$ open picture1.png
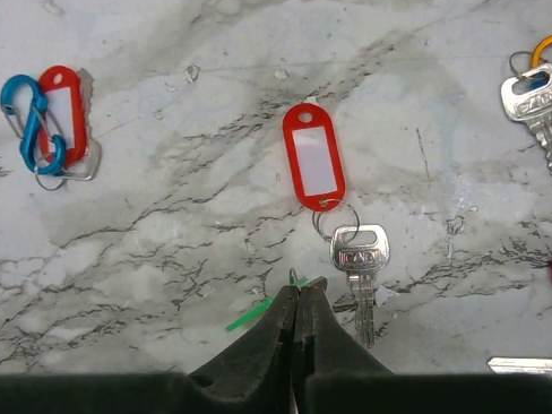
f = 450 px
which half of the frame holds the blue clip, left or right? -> Left
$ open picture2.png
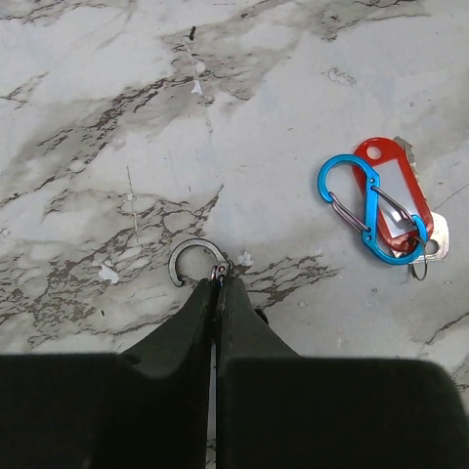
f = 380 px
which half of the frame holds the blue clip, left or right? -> Right
